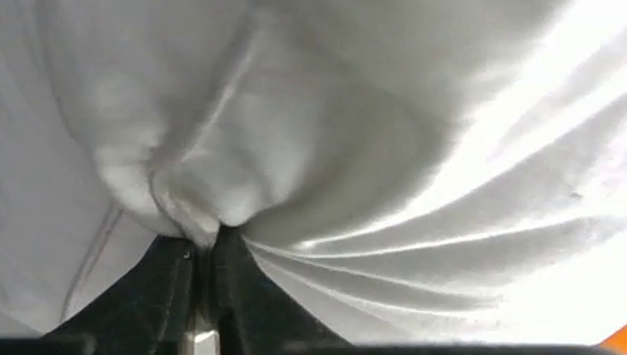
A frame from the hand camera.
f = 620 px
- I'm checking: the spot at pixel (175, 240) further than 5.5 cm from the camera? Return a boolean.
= true
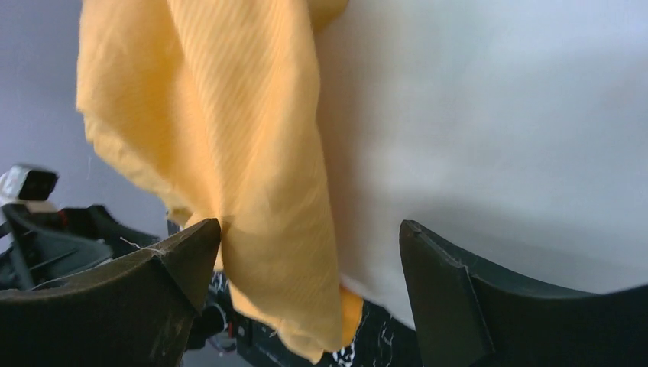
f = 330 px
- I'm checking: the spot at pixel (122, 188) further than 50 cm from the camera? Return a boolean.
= true
